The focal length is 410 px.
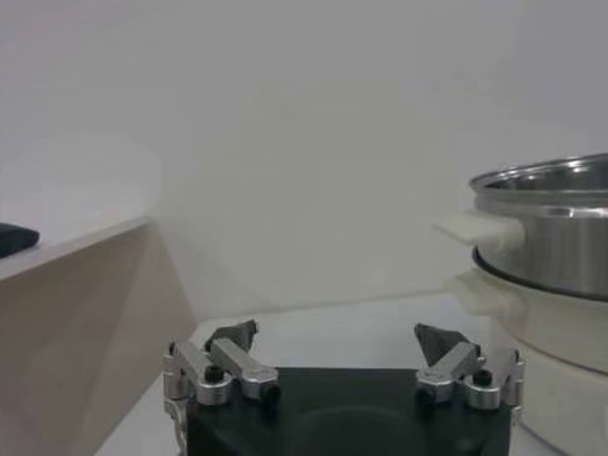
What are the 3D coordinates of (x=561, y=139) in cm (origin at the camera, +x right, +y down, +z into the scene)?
(41.1, -14.1, 62.7)

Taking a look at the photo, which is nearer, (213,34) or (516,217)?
(516,217)

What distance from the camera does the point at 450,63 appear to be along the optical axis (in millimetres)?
625

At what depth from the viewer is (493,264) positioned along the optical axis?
356 mm

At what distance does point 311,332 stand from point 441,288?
247 mm

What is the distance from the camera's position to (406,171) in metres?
0.668

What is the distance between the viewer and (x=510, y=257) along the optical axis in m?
0.327

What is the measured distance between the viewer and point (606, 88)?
0.605 meters

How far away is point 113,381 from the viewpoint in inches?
32.53

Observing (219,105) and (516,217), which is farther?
(219,105)

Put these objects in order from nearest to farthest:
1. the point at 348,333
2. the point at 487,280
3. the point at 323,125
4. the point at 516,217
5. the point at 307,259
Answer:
the point at 516,217 → the point at 487,280 → the point at 348,333 → the point at 323,125 → the point at 307,259

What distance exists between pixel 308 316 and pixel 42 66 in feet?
1.996

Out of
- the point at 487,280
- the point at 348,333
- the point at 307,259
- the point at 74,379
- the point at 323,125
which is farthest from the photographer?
the point at 74,379

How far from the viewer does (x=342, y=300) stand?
0.726 m

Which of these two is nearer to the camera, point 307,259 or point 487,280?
point 487,280

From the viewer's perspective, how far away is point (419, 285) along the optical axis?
0.707 meters

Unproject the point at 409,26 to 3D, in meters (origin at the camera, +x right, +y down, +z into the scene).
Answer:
(0.163, -0.310, 0.620)

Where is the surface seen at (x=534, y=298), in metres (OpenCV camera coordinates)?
(0.179, 0.054, 0.307)

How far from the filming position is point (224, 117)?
2.228ft

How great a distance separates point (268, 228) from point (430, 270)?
0.291m

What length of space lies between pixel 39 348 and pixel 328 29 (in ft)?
2.667

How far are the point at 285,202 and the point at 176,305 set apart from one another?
0.940ft

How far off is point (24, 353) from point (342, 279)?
66.0 cm
